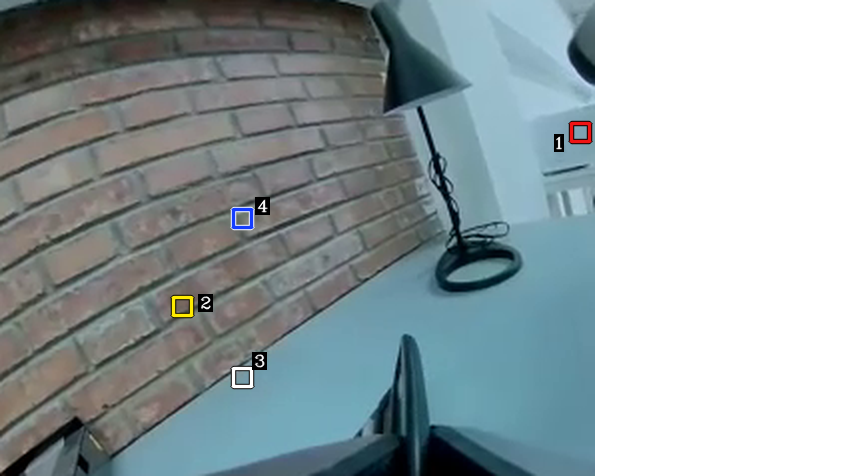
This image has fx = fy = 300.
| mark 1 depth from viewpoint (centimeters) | 80.4 |
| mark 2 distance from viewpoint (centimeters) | 46.4 |
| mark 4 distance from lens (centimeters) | 53.1 |
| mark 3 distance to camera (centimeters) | 44.7 |
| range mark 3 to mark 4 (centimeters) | 25.1 |
